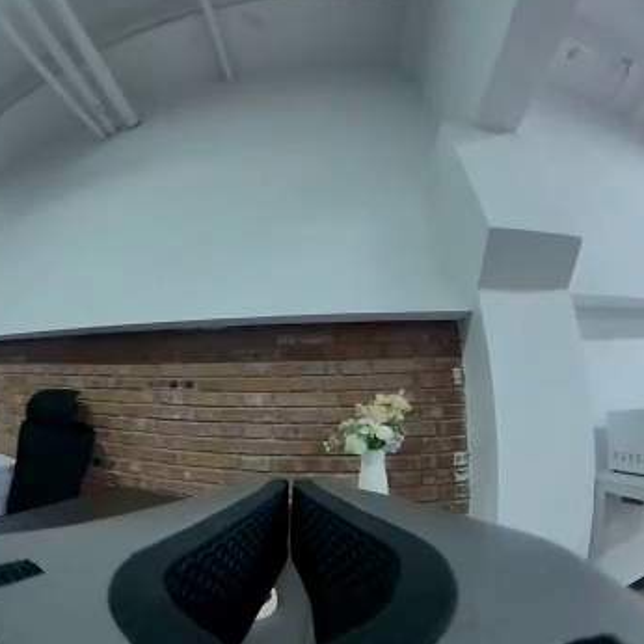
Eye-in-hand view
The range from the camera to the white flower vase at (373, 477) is 72.7 cm.
